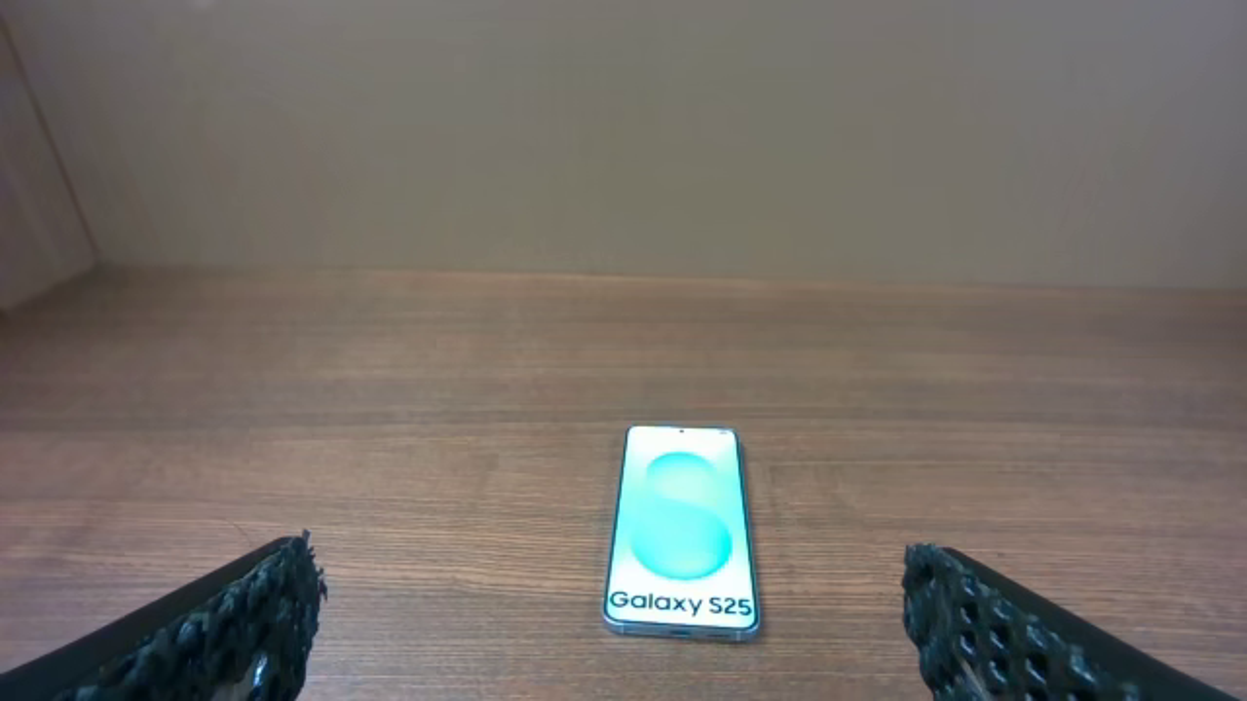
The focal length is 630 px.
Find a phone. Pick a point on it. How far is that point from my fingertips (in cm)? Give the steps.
Where the fingertips would meet: at (618, 575), depth ~ 9.5 cm
Phone: at (682, 583), depth ~ 29.5 cm
Forward = object depth - fingertip depth = 29.5 - 9.5 = 20.0 cm
Right of the fingertips ~ 2.8 cm
Down from the fingertips ~ 7.4 cm
Straight-line distance = sqrt(forward**2 + right**2 + down**2) = sqrt(20.0**2 + 2.8**2 + 7.4**2) = 21.5 cm
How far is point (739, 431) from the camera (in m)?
0.410
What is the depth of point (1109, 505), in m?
0.354
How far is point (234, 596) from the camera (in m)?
0.076
